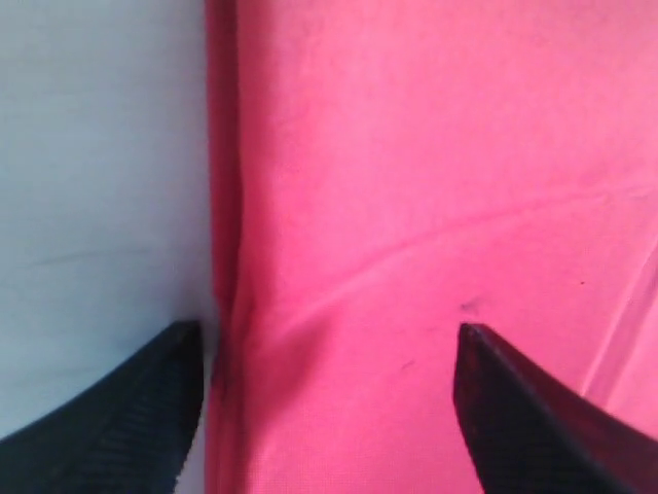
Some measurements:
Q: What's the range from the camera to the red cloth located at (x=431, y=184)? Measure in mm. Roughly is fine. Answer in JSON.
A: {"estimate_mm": 147}
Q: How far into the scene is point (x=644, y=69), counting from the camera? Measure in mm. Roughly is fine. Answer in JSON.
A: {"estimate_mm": 177}
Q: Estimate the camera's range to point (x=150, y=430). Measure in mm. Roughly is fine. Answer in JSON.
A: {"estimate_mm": 88}
